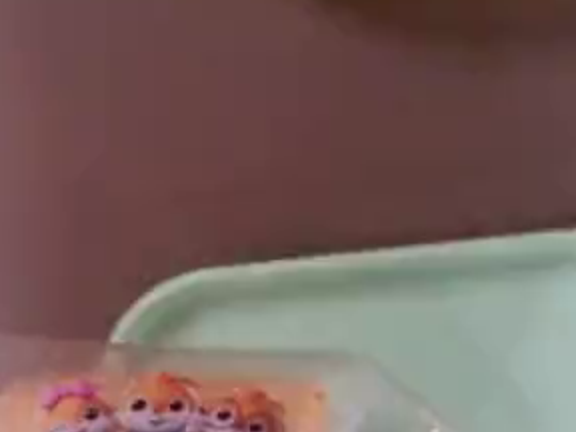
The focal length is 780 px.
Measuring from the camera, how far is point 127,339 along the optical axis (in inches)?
8.49

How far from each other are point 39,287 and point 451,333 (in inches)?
4.62

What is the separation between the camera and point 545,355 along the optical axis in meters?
0.225

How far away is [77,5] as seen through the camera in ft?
0.680

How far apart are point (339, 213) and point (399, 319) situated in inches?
1.35

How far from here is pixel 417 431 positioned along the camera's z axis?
0.724 ft

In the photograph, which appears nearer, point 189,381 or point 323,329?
point 189,381

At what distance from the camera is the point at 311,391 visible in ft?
0.475

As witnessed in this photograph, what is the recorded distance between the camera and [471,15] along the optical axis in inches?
8.46

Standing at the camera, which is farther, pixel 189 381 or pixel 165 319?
pixel 165 319

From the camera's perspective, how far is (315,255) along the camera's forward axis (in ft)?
0.722

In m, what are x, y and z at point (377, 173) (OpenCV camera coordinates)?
(0.024, -0.012, 0.218)

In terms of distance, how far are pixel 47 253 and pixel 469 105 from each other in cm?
12.4

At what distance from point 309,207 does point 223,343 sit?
1.79 inches

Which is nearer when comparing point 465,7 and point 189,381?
point 189,381

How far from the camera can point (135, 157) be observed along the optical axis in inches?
8.39

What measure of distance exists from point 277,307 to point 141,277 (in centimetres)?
3.9

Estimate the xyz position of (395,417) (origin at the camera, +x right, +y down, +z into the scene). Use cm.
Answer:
(3.0, 5.7, 21.9)

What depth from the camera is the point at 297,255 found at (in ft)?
0.721

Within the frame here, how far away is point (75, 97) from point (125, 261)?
0.156ft

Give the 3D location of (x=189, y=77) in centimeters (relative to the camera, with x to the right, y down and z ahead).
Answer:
(-2.7, -3.8, 21.2)
